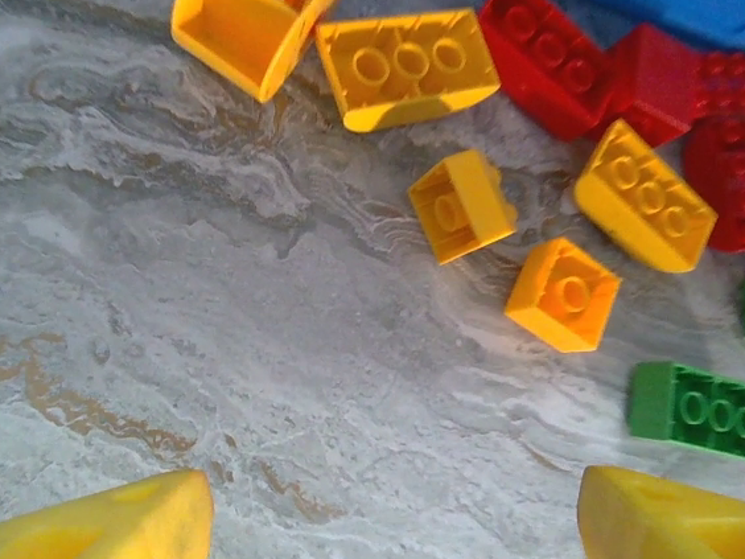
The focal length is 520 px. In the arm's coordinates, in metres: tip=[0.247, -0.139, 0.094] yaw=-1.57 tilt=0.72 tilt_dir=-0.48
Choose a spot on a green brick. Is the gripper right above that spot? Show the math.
Green brick: at (683, 405)
Spot straight below the gripper: (296, 452)
Gap right in the image ≈ 0.151 m
Gap up in the image ≈ 0.015 m
Image right, in the arm's axes = (cos(yaw), sin(yaw)) = (cos(-1.57), sin(-1.57)) = (0.001, -1.000)
Image up, in the arm's axes = (-sin(yaw), cos(yaw)) = (1.000, 0.001)
Move = gap right · image right + gap up · image up = 0.151 · (0.001, -1.000) + 0.015 · (1.000, 0.001) = (0.015, -0.151) m
Goal = tip + move = (0.247, -0.139) + (0.015, -0.151) = (0.262, -0.290) m
Length of the move = √(0.015² + (-0.151)²) = 0.152 m
Lined up (within 0.02 m)? 0.152 ≥ 0.02, so no
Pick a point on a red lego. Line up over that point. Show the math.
Red lego: at (556, 74)
Spot straight below the gripper: (296, 452)
Gap right in the image ≈ 0.095 m
Gap up in the image ≈ 0.145 m
Image right, in the arm's axes = (cos(yaw), sin(yaw)) = (cos(-1.57), sin(-1.57)) = (0.001, -1.000)
Image up, in the arm's axes = (-sin(yaw), cos(yaw)) = (1.000, 0.001)
Move = gap right · image right + gap up · image up = 0.095 · (0.001, -1.000) + 0.145 · (1.000, 0.001) = (0.145, -0.095) m
Goal = tip + move = (0.247, -0.139) + (0.145, -0.095) = (0.392, -0.234) m
Length of the move = √(0.145² + (-0.095)²) = 0.173 m
Lined up before moving (within 0.02 m)? 0.173 ≥ 0.02, so no
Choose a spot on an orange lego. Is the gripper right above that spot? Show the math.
Orange lego: at (566, 292)
Spot straight below the gripper: (296, 452)
Gap right in the image ≈ 0.096 m
Gap up in the image ≈ 0.057 m
Image right, in the arm's axes = (cos(yaw), sin(yaw)) = (cos(-1.57), sin(-1.57)) = (0.001, -1.000)
Image up, in the arm's axes = (-sin(yaw), cos(yaw)) = (1.000, 0.001)
Move = gap right · image right + gap up · image up = 0.096 · (0.001, -1.000) + 0.057 · (1.000, 0.001) = (0.057, -0.096) m
Goal = tip + move = (0.247, -0.139) + (0.057, -0.096) = (0.304, -0.235) m
Length of the move = √(0.057² + (-0.096)²) = 0.112 m
Lined up (within 0.02 m)? 0.112 ≥ 0.02, so no
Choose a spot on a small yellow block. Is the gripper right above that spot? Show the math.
Small yellow block: at (630, 193)
Spot straight below the gripper: (296, 452)
Gap right in the image ≈ 0.132 m
Gap up in the image ≈ 0.101 m
Image right, in the arm's axes = (cos(yaw), sin(yaw)) = (cos(-1.57), sin(-1.57)) = (0.001, -1.000)
Image up, in the arm's axes = (-sin(yaw), cos(yaw)) = (1.000, 0.001)
Move = gap right · image right + gap up · image up = 0.132 · (0.001, -1.000) + 0.101 · (1.000, 0.001) = (0.101, -0.132) m
Goal = tip + move = (0.247, -0.139) + (0.101, -0.132) = (0.348, -0.271) m
Length of the move = √(0.101² + (-0.132)²) = 0.166 m
Lined up (within 0.02 m)? 0.166 ≥ 0.02, so no
